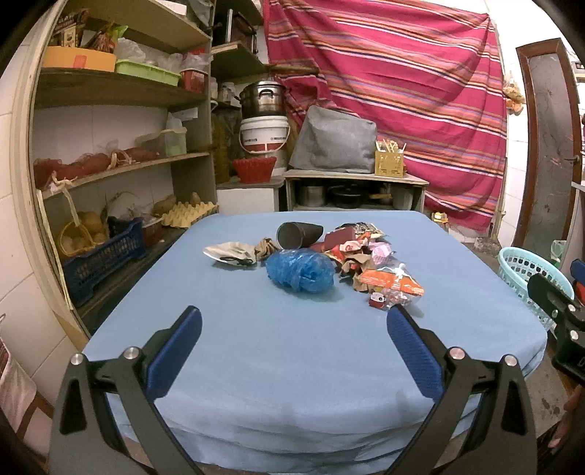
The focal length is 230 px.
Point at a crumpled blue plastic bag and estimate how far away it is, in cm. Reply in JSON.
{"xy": [301, 269], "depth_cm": 29.7}
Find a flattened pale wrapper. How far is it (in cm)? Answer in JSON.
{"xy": [230, 253], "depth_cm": 38.9}
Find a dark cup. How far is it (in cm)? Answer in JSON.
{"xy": [297, 235], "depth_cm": 40.9}
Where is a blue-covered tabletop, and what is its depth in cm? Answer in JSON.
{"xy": [293, 365], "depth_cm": 21.3}
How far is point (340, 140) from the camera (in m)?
1.08
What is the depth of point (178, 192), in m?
1.08
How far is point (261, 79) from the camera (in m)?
1.25
